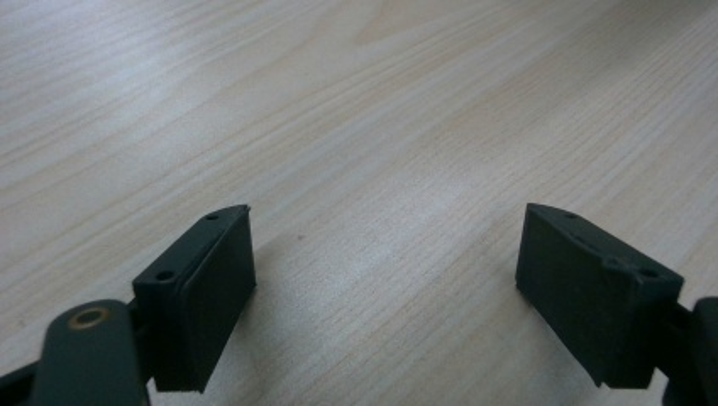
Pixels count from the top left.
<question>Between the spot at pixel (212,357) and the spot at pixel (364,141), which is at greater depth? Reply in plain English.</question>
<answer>The farther one is the spot at pixel (364,141).</answer>
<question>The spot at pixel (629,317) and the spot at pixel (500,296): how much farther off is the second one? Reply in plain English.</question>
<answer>0.048 meters behind.</answer>
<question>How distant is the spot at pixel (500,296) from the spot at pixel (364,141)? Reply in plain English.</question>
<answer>The distance is about 0.069 meters.</answer>
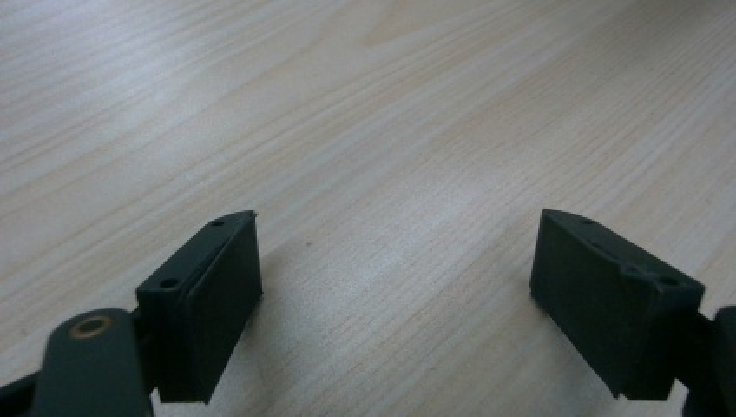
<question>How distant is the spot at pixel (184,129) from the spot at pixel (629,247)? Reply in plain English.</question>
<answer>The distance is about 0.138 meters.</answer>
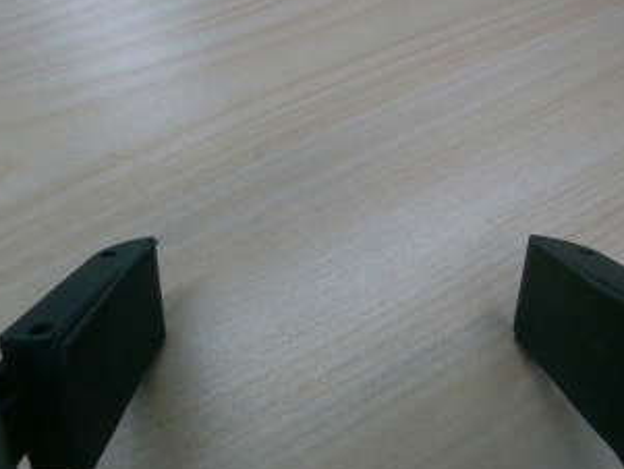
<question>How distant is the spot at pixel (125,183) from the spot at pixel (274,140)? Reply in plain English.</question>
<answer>The distance is about 0.044 meters.</answer>
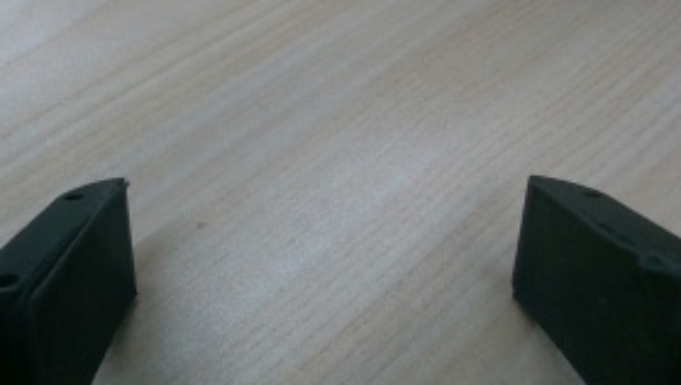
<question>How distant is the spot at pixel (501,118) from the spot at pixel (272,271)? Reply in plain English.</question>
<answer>The distance is about 0.069 meters.</answer>
